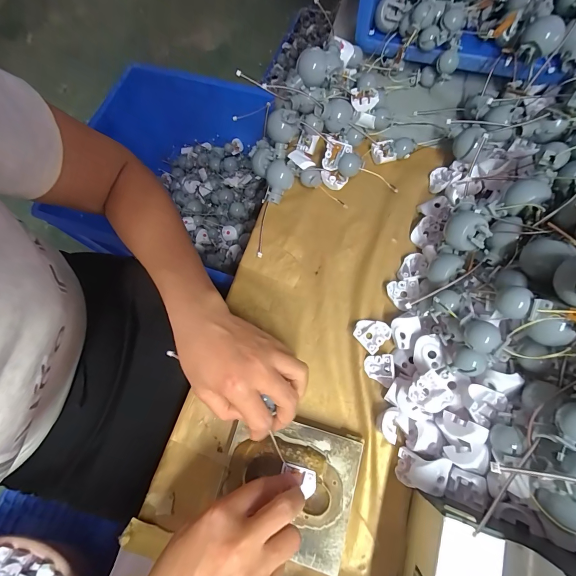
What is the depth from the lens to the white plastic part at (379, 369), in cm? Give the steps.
Edges: (388, 353), (388, 388)
True span across the line of sight ≈ 3.4 cm
Span in pixels = 388 − 353 = 35 px
Focal length ≈ 320 px
Depth = focal length × true span ÷ span in pixels = 320 × 3.4 ÷ 35 = 31.1 cm
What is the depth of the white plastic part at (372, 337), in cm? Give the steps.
Edges: (358, 321), (382, 345)
True span across the line of sight ≈ 3.6 cm
Span in pixels = √((382 − 358)² + (345 − 321)²) = 34 px
Depth = focal length × true span ÷ span in pixels = 320 × 3.6 ÷ 34 = 33.9 cm
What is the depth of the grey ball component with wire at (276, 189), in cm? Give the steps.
Edges: (274, 160), (261, 256)
True span across the line of sight ≈ 11.6 cm
Span in pixels = √((274 − 261)² + (256 − 160)²) = 97 px
Depth = focal length × true span ÷ span in pixels = 320 × 11.6 ÷ 97 = 38.3 cm
